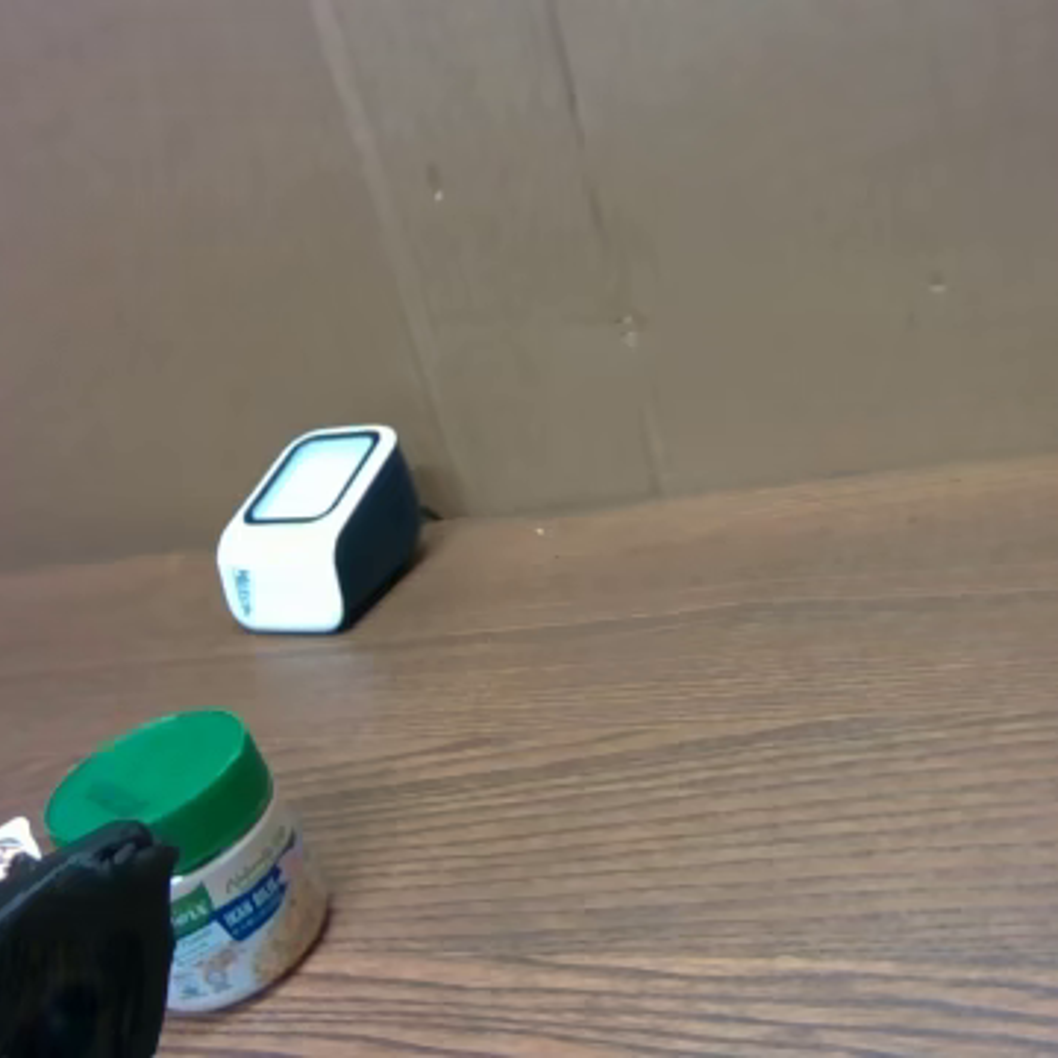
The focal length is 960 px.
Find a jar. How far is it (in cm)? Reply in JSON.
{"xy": [180, 777], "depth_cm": 31.3}
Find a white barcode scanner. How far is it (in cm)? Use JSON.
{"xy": [315, 548], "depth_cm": 55.2}
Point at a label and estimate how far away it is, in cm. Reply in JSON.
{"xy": [245, 900], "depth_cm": 31.7}
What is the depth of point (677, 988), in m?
0.30
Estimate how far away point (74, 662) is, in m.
0.61
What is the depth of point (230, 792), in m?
0.31
